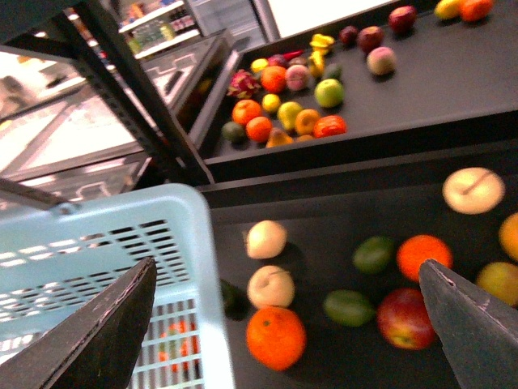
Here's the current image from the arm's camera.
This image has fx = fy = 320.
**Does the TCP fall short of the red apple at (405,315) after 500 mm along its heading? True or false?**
false

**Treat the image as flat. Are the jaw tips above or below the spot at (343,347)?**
above

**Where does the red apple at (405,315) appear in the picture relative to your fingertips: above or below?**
below

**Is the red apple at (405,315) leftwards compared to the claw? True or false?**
false

